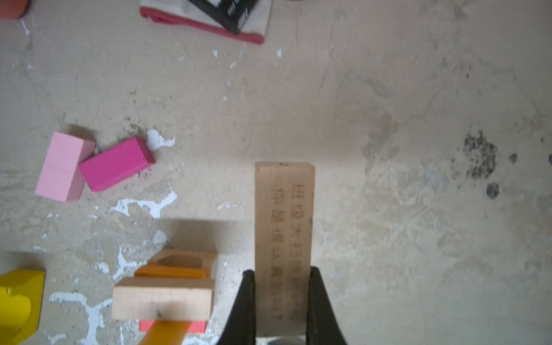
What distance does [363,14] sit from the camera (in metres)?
0.232

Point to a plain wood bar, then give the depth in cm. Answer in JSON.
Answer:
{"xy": [283, 208], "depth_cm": 7.7}

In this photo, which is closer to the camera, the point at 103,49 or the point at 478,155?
the point at 103,49

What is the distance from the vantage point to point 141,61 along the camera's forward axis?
0.686ft

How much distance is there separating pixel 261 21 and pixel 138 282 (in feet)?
0.860

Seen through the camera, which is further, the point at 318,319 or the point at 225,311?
the point at 225,311

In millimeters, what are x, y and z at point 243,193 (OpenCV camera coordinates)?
(-35, 23, 216)

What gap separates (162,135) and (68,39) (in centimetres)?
13.4

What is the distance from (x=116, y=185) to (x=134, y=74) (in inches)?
4.45

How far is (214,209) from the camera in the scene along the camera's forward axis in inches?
8.38

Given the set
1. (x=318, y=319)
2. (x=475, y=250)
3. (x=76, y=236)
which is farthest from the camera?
(x=475, y=250)

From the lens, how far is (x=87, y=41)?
20.5 centimetres

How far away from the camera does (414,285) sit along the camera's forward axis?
232mm

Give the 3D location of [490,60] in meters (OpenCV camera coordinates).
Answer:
(0.272, -0.132, 0.246)

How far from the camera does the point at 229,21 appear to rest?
196mm

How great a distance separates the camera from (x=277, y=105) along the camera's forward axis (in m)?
0.221

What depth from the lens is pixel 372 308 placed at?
0.228m

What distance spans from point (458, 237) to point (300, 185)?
0.278 metres
